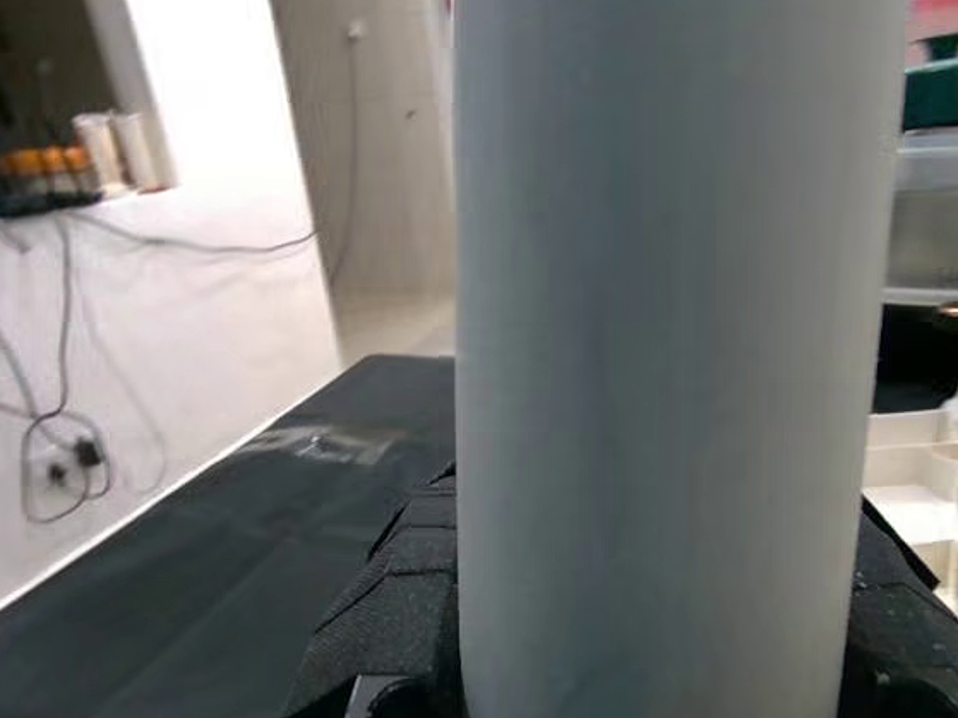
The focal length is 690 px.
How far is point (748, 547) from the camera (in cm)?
5.4
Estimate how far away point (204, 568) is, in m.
0.54
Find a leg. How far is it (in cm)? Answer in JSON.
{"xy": [667, 386], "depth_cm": 5.2}
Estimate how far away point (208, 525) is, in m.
0.60
